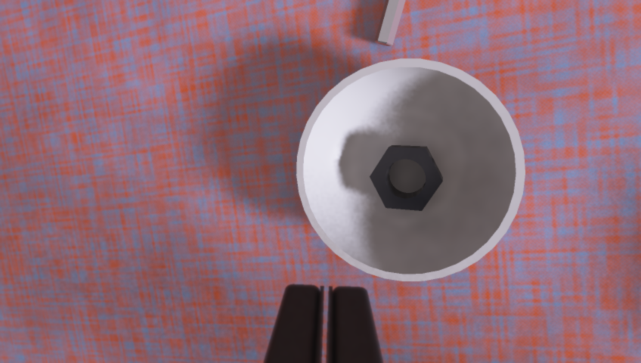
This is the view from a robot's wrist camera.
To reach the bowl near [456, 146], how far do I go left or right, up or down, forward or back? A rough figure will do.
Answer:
right: 5cm, up: 1cm, forward: 9cm
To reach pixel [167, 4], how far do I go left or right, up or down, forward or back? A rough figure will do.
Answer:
left: 8cm, up: 7cm, forward: 15cm
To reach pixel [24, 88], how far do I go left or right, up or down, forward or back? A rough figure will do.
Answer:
left: 18cm, up: 2cm, forward: 16cm
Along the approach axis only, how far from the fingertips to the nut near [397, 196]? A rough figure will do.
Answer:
~8cm
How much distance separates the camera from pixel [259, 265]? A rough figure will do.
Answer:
~21cm
